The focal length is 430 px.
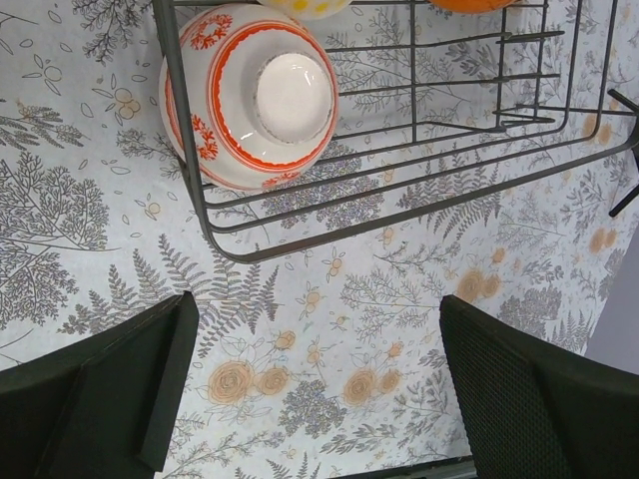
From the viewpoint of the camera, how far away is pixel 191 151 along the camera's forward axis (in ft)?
0.632

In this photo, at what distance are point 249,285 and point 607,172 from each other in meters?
0.541

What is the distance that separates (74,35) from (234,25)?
0.093 metres

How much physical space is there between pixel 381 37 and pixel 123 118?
0.685 ft

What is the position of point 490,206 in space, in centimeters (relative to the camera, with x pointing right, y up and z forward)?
(19.1, 3.7, 47.6)

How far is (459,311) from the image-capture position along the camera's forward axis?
4.91 inches

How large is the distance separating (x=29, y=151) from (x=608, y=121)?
25.23 inches

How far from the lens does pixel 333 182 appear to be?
1.166 feet

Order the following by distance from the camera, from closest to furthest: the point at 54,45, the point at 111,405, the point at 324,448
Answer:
the point at 111,405 < the point at 54,45 < the point at 324,448

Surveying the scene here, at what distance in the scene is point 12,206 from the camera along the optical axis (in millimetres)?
245

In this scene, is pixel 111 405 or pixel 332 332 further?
pixel 332 332

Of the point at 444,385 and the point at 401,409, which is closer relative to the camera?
the point at 401,409

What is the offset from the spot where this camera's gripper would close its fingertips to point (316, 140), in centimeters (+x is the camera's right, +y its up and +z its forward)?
(-0.1, 7.9, 10.6)

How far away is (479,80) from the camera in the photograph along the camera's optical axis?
41.4 centimetres

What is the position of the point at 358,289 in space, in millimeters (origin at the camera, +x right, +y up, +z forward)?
(37, -48, 405)

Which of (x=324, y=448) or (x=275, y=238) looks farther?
(x=324, y=448)

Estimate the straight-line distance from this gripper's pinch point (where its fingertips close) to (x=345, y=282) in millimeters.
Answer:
247

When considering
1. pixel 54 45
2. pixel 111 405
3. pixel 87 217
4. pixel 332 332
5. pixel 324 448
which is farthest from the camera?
pixel 324 448

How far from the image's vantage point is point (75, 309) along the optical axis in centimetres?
27.8

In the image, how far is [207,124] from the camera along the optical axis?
0.230 m

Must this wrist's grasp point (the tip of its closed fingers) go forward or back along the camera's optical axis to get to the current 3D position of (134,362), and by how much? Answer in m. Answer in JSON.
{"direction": "back", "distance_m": 0.050}

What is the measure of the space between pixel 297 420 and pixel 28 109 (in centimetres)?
32.9

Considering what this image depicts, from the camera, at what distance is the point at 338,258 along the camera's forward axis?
15.06 inches

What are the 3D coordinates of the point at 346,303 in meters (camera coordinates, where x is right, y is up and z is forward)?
(0.026, -0.060, 0.401)

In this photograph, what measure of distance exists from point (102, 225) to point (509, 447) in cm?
26.1

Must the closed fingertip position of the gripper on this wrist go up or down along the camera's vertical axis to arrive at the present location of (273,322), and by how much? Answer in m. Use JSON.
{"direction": "down", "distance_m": 0.050}

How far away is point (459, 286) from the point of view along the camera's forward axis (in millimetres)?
486
